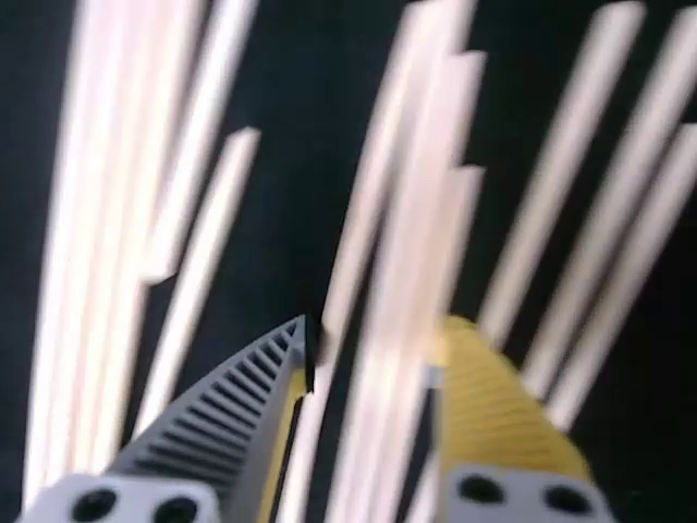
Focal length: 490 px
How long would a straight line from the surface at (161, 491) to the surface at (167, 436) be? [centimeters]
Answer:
1.8 centimeters
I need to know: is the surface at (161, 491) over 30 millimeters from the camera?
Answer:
yes
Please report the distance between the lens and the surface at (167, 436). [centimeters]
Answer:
9.0 centimeters
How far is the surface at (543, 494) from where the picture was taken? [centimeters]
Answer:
7.4 centimeters
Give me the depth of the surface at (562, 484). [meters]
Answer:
0.075 meters
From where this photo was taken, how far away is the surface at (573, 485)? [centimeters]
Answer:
7.5 centimeters
